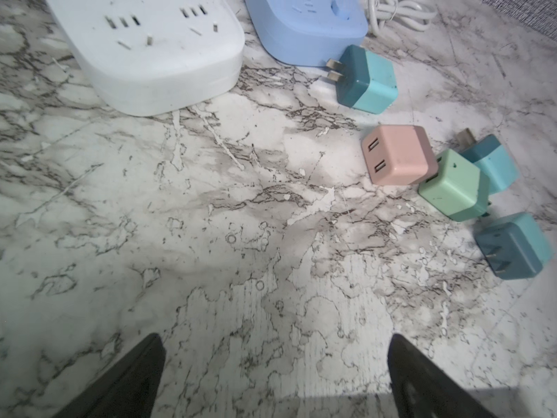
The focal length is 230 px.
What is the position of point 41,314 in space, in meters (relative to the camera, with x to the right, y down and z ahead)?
(-0.107, 0.044, 0.102)

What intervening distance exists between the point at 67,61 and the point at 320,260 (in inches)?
7.73

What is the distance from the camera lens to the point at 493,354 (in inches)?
7.03

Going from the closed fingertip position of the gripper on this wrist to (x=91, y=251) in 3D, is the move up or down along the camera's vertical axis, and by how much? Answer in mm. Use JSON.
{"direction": "up", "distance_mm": 33}

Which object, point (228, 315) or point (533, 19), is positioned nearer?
point (228, 315)

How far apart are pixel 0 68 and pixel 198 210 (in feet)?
0.426

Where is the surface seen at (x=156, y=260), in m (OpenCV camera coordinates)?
(-0.066, 0.026, 0.124)

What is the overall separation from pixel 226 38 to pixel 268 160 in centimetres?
7.6

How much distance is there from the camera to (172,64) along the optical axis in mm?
130

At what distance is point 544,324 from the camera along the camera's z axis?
0.684 feet

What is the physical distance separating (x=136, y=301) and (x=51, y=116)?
0.357 ft

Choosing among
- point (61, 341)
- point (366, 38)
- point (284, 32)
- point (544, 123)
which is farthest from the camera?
point (544, 123)

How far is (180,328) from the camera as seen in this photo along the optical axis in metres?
0.117

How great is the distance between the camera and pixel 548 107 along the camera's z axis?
1.191ft

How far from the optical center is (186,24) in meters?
0.142

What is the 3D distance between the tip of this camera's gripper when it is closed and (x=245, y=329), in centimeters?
3.9

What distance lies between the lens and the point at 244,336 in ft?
0.413

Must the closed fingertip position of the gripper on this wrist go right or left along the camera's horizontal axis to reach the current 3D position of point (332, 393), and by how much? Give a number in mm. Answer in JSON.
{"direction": "right", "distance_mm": 33}

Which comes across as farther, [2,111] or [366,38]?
[366,38]

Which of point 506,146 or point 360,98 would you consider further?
point 506,146

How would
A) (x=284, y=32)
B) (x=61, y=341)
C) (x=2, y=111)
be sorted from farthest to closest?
(x=284, y=32) → (x=2, y=111) → (x=61, y=341)

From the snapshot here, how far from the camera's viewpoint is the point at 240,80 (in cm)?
18.2

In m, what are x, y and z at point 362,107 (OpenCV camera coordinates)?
(0.074, -0.084, 0.211)

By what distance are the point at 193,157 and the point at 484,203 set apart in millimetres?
225

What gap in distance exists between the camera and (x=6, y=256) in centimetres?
10.4

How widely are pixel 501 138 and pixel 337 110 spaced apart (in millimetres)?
229

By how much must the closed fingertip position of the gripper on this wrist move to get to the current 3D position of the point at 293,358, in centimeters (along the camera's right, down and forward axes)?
(1.1, 2.6, 3.8)
